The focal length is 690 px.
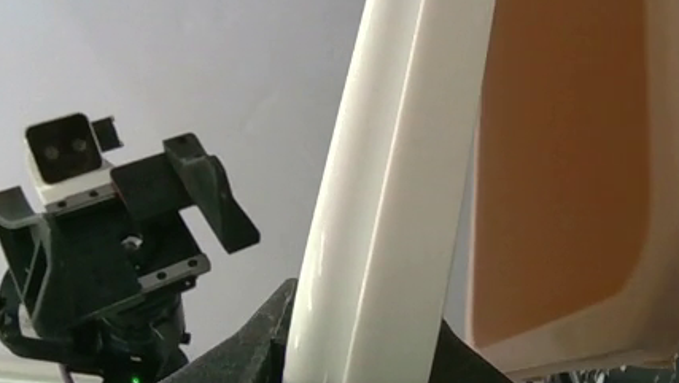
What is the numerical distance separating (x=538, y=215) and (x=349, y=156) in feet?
0.78

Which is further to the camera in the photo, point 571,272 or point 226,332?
point 226,332

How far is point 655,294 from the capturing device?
124 millimetres

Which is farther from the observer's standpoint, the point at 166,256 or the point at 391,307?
the point at 166,256

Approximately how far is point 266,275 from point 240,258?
3.8 centimetres

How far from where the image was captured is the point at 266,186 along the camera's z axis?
793 mm

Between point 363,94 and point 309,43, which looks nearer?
point 363,94

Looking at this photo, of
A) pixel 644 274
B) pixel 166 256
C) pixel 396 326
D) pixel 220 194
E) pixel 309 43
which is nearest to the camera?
pixel 396 326

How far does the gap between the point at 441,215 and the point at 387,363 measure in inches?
0.83

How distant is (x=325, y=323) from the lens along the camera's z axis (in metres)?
0.09

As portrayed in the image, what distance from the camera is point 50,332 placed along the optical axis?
1.283 feet

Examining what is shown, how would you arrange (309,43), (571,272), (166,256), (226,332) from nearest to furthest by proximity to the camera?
(571,272), (166,256), (309,43), (226,332)

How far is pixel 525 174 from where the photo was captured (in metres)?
0.33

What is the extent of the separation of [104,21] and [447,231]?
0.70 m

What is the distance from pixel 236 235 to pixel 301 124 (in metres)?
0.36

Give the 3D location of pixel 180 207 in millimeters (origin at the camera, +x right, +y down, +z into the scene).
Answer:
(-101, 10, 451)

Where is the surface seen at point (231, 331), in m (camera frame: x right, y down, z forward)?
(-0.139, 0.181, 0.899)

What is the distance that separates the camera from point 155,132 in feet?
2.54

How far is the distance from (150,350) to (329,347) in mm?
429

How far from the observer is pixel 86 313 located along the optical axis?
15.80 inches

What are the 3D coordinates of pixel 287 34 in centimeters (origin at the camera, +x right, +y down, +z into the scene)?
(-5.2, -15.9, 70.7)

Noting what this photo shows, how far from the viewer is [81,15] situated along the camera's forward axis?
719 mm

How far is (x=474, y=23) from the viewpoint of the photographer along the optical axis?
0.10 meters
